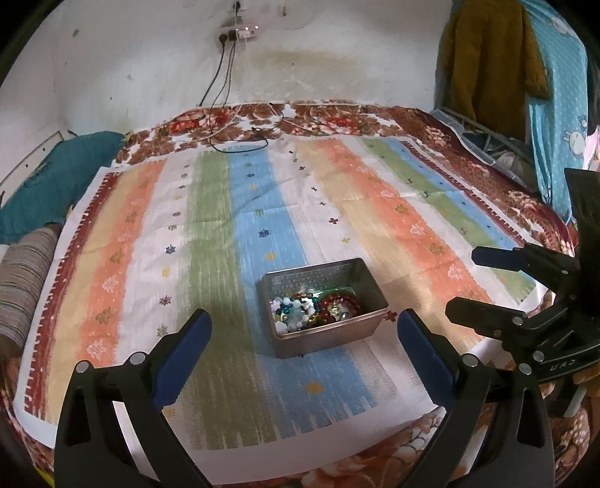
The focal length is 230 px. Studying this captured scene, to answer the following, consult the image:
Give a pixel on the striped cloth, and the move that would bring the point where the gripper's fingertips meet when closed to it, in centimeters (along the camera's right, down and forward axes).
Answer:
(210,233), offset (-18.2, -6.2, 29.2)

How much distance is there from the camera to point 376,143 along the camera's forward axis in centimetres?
81.9

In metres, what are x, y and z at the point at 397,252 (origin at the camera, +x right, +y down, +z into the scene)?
(0.179, 0.010, 0.415)

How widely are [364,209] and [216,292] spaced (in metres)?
0.355

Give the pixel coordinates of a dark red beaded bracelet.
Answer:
(338, 302)

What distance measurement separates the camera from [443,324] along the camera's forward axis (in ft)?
0.986

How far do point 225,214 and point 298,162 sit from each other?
0.289 meters

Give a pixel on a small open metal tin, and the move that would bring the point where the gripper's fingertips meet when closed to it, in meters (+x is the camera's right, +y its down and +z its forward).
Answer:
(329, 339), offset (0.031, 0.075, 0.130)

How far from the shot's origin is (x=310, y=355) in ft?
0.897

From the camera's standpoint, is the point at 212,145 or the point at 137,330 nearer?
the point at 137,330

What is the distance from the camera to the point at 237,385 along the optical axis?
23.4cm

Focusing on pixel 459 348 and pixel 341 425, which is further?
pixel 459 348

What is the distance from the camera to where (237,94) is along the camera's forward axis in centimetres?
84.0

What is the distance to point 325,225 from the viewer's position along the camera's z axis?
45.6cm

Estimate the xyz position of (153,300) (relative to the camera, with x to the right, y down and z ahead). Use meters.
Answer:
(-0.239, 0.083, 0.305)

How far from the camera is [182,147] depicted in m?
0.704

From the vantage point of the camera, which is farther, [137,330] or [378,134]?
[378,134]

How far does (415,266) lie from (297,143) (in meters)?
0.574

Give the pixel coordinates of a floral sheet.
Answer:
(336, 121)

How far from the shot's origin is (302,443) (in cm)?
18.2

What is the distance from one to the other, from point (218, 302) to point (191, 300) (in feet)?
0.149
